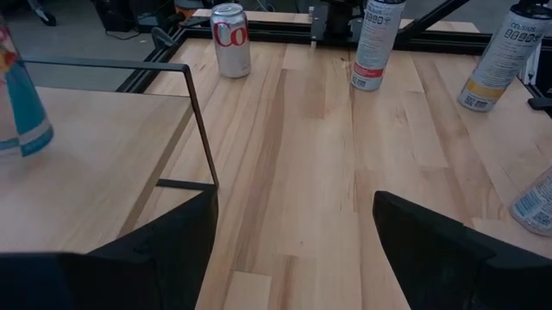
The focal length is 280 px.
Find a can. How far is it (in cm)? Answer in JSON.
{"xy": [228, 18], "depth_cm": 47.3}
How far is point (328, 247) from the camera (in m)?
0.32
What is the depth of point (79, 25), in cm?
285.7
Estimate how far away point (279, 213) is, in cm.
34.8
